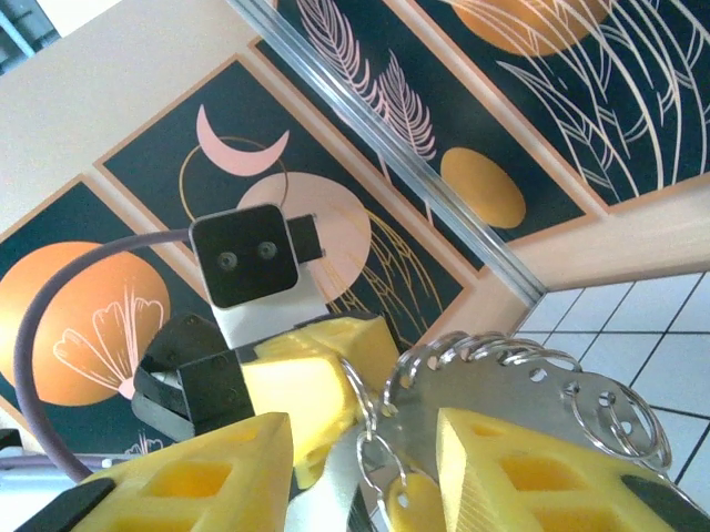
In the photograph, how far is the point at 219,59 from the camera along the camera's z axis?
80.1cm

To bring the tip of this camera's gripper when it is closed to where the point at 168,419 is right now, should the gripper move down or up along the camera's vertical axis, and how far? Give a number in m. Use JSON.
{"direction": "down", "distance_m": 0.053}

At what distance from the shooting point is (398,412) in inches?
4.59

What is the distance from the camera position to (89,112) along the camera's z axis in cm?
73.8

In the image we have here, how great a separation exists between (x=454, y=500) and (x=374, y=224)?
759mm

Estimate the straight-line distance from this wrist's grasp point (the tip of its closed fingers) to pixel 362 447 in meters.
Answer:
0.031

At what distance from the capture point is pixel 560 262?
2.480ft

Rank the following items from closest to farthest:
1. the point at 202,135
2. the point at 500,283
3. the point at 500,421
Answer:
the point at 500,421 → the point at 202,135 → the point at 500,283

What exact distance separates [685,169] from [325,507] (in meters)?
0.532

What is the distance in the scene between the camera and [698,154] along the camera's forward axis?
0.453 m

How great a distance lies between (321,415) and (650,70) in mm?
490

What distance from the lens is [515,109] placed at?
58.2 cm

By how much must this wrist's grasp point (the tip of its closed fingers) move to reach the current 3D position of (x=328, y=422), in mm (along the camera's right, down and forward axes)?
(-9, 7, 25)

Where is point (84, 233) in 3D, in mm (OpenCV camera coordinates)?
(-443, -61, 714)

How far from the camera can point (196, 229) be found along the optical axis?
188 mm

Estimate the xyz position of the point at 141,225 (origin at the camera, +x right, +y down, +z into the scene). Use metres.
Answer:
(-0.360, -0.076, 0.736)

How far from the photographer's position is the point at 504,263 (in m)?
0.848

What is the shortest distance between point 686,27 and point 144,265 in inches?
29.84

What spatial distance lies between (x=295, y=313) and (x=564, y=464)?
0.499 ft

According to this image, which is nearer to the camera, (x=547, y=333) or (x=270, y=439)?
(x=270, y=439)

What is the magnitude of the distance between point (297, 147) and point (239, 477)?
0.797 metres

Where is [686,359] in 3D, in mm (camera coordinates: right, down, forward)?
(341, 92, 446)

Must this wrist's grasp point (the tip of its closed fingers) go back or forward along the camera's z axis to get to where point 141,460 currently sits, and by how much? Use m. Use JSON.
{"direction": "back", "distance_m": 0.023}

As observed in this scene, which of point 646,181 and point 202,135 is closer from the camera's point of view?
point 646,181

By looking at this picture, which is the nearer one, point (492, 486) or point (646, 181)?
point (492, 486)

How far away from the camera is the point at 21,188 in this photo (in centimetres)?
69.9

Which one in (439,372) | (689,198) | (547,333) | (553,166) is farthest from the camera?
(547,333)
